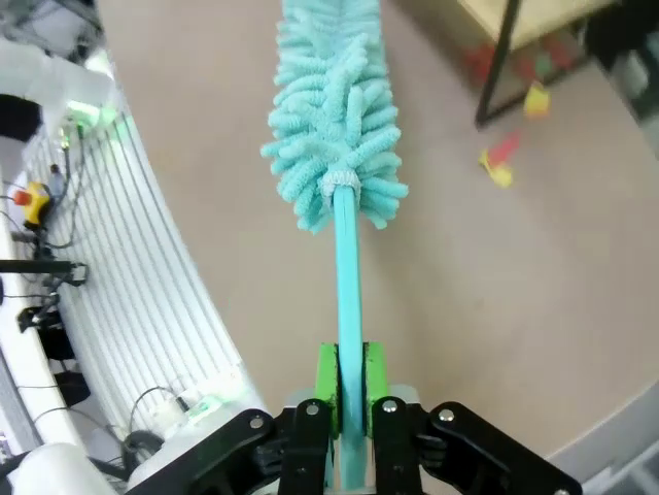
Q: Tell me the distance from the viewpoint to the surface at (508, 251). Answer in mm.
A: 355 millimetres
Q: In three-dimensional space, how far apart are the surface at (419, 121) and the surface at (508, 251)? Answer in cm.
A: 17.1 centimetres
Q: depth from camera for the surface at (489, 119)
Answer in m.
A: 0.361 metres
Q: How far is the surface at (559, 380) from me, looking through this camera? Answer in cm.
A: 32.8 centimetres
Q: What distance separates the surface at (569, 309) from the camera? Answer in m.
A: 0.328 metres
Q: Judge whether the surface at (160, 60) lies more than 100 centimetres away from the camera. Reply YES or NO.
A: NO
